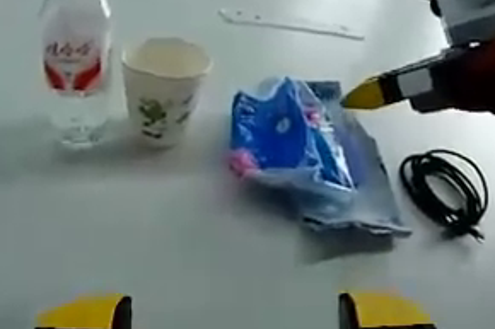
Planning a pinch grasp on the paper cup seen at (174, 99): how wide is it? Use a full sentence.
The paper cup seen at (174, 99) is approximately 56mm in width.

